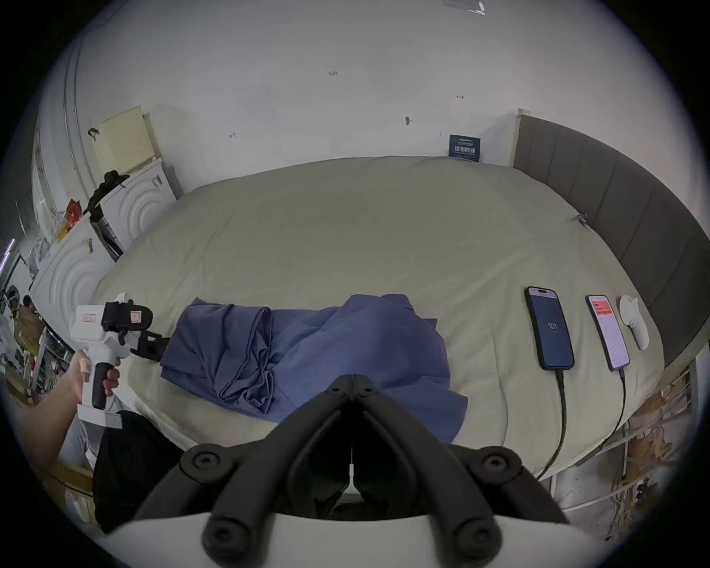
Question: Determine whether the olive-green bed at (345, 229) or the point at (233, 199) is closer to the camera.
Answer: the olive-green bed at (345, 229)

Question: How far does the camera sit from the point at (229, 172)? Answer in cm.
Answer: 106.3 cm

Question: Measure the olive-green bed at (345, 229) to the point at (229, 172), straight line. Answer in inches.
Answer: 45.9 in

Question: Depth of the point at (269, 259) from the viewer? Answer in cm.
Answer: 40.0 cm

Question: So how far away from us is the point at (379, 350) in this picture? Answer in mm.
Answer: 194 mm

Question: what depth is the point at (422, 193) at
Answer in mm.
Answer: 540 mm

